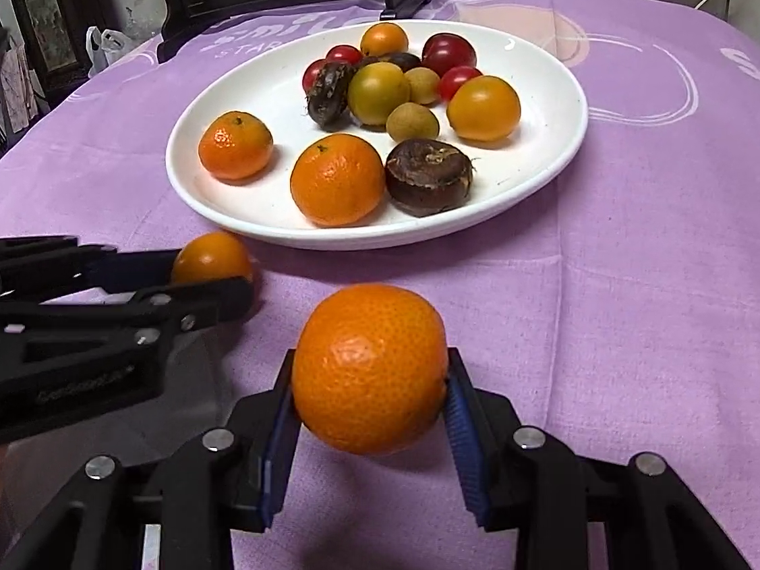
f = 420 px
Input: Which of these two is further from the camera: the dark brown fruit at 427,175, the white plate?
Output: the white plate
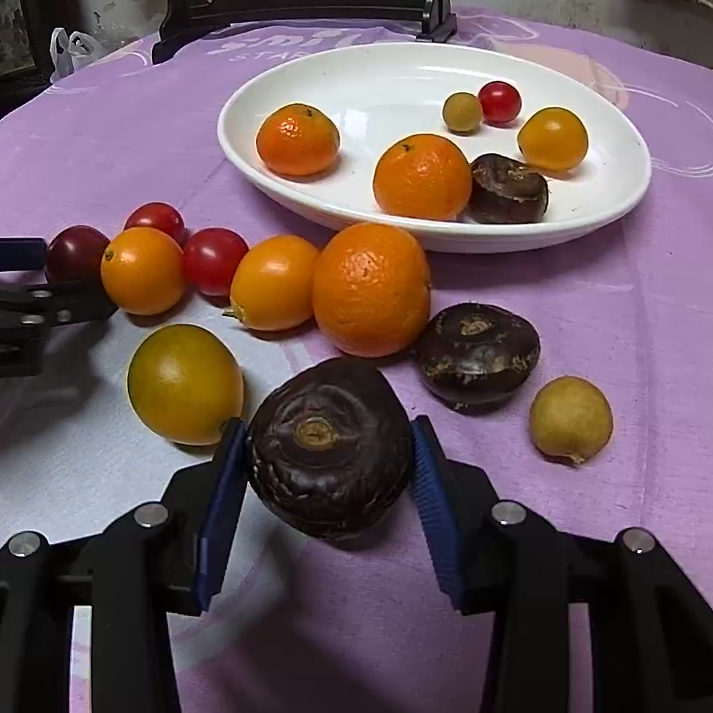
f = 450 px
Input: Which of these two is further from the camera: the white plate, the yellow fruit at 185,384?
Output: the white plate
